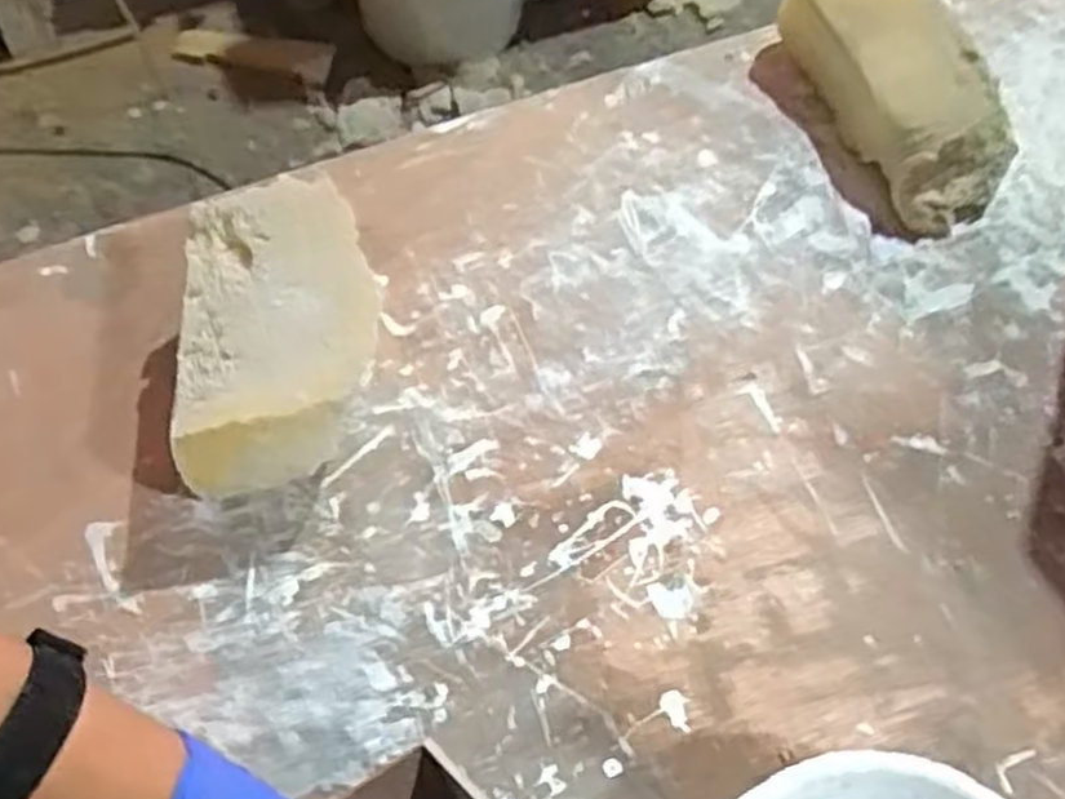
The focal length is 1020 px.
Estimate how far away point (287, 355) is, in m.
0.505
